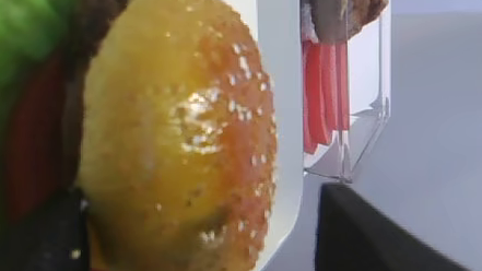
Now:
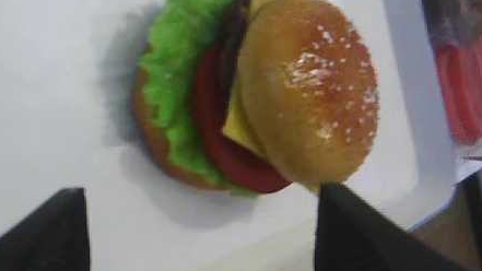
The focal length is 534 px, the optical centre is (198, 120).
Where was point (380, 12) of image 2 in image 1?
out of view
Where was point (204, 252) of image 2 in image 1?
out of view
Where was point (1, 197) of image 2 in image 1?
out of view
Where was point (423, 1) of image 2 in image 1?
out of view
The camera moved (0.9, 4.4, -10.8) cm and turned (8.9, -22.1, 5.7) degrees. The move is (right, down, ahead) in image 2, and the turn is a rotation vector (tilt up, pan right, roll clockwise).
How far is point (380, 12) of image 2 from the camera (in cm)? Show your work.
Same point in image 1: out of view, so can't triangulate
Estimated depth: about 39.3 cm
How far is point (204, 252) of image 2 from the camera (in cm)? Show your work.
Same point in image 1: out of view, so can't triangulate
Estimated depth: about 27.4 cm
